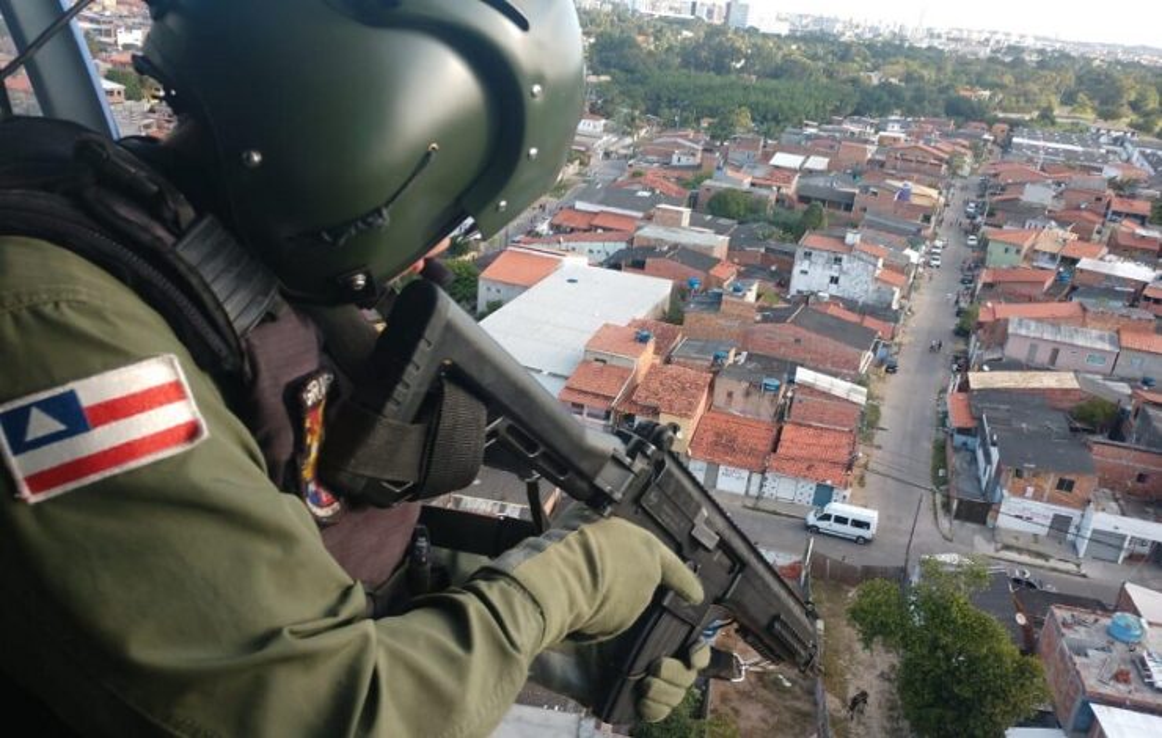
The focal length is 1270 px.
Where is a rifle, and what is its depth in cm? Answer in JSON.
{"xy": [595, 484], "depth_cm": 131.9}
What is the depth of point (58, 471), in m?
1.029
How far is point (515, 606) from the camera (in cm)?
113.7
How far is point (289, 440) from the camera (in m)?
1.147
